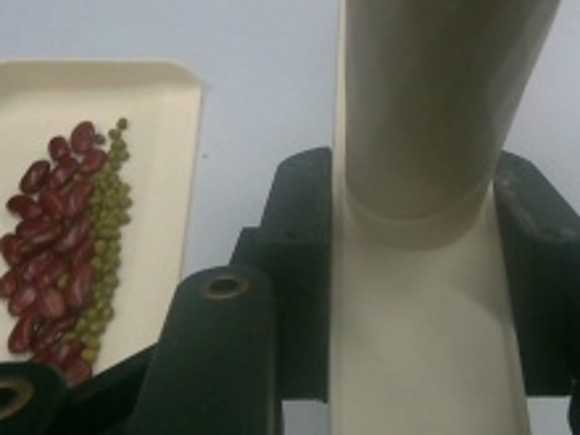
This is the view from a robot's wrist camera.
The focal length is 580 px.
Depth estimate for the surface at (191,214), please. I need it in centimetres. The surface at (191,214) lies at roughly 22.4 centimetres from the camera.
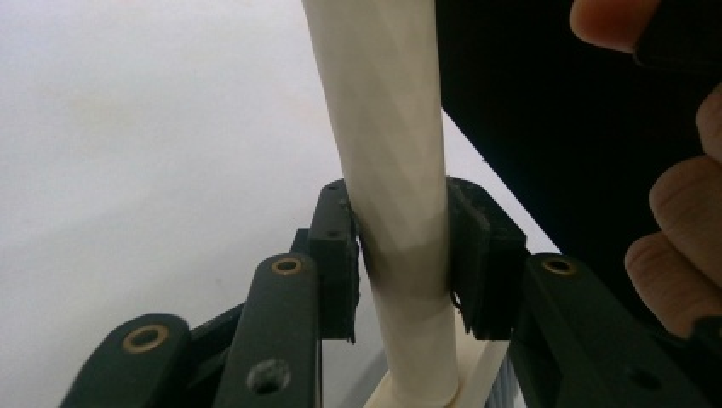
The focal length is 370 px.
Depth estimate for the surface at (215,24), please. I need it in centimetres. The surface at (215,24) lies at roughly 23.4 centimetres from the camera.
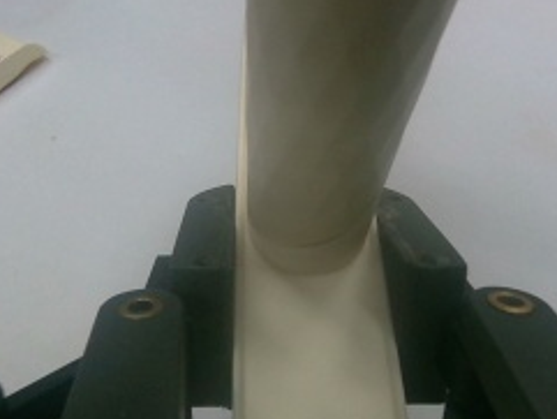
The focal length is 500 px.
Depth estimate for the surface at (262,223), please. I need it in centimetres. The surface at (262,223) lies at roughly 9.0 centimetres from the camera.
